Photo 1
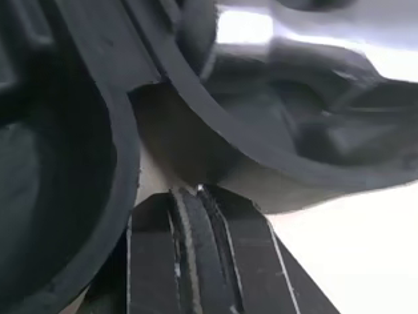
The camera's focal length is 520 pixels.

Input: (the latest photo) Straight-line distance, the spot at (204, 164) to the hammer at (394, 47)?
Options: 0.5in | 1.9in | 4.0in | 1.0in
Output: 1.9in
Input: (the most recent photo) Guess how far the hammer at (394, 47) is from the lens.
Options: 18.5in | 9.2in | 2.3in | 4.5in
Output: 4.5in
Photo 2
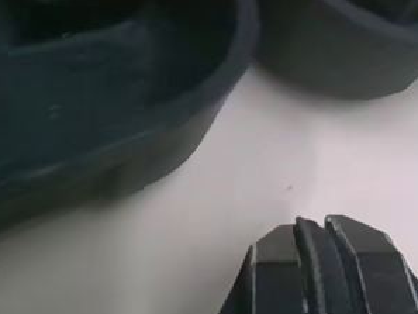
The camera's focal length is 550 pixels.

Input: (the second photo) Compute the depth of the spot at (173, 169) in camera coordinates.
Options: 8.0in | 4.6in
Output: 4.6in
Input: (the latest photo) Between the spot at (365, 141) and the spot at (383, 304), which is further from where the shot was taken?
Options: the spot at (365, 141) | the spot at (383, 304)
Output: the spot at (365, 141)
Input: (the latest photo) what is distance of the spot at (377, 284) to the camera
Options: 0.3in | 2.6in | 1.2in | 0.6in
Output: 2.6in
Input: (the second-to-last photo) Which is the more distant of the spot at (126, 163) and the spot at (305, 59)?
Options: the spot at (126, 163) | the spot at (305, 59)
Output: the spot at (305, 59)
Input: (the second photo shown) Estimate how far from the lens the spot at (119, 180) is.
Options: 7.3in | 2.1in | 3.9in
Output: 3.9in
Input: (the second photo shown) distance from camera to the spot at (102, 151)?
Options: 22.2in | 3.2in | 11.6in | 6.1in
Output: 3.2in
